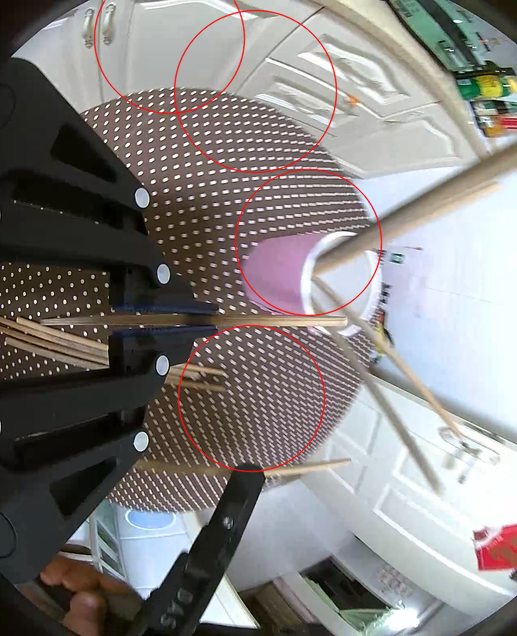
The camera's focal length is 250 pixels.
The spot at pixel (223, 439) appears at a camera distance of 272 mm.
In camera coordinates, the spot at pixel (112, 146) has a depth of 139 mm.
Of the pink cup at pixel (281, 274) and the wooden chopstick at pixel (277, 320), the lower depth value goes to the wooden chopstick.
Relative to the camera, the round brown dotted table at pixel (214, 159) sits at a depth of 191 mm.
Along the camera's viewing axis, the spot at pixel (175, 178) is 182 mm out.
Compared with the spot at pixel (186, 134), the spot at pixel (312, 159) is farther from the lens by 72 mm.
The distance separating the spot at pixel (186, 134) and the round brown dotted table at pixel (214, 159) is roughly 41 mm.
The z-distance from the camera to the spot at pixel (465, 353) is 661 mm.
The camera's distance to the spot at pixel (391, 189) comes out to 869 mm.
